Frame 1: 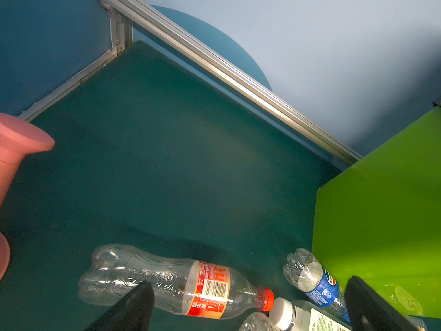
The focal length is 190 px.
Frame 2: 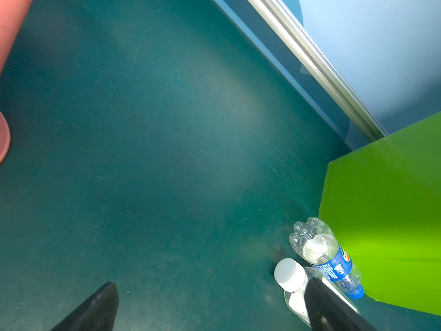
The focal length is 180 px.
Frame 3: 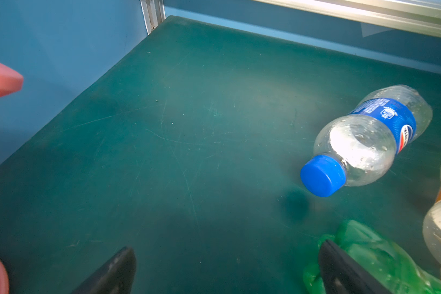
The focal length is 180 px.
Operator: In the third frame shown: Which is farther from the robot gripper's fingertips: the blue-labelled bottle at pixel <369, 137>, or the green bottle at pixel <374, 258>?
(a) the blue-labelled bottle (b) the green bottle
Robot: (a) the blue-labelled bottle
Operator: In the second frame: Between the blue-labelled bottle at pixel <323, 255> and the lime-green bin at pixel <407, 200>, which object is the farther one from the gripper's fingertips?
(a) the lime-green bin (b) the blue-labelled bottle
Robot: (a) the lime-green bin
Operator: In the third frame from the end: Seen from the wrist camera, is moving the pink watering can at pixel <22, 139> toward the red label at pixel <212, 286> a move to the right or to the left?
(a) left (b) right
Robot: (b) right
